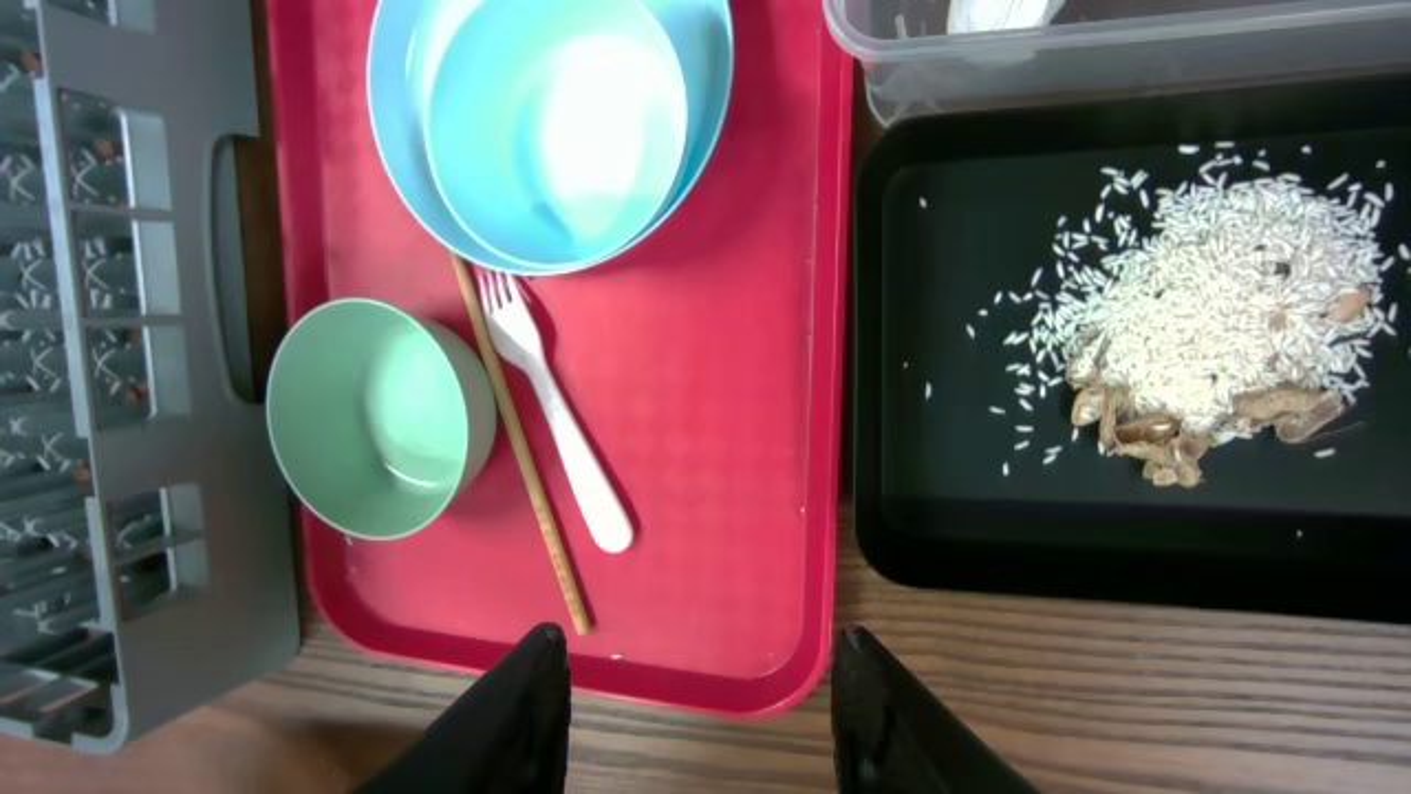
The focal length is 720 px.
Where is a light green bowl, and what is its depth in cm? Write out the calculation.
Location: (380, 404)
Edge pixels: (289, 335), (457, 491)
Apparent size = sqrt((457 - 289)^2 + (491 - 335)^2) = 229 px
True size: about 11.3 cm
Depth = focal length * true size / apparent size = 720 * 11.3 / 229 = 35.5 cm
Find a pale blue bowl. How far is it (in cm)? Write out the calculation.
Location: (556, 109)
Edge pixels: (426, 135), (686, 135)
Apparent size = 686 - 426 = 260 px
True size: about 11.6 cm
Depth = focal length * true size / apparent size = 720 * 11.6 / 260 = 32.1 cm
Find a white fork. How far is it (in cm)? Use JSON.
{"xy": [516, 340], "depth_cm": 36.0}
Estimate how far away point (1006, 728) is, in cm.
33.0
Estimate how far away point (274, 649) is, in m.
0.418
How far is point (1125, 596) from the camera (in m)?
0.281
